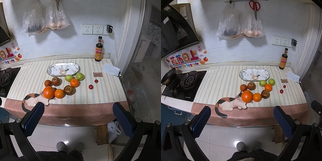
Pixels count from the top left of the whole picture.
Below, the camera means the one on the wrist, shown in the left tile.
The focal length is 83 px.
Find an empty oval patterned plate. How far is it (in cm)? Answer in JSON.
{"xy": [63, 69], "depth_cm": 70.2}
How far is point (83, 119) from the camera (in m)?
0.467
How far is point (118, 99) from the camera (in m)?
0.507
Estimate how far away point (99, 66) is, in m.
0.725
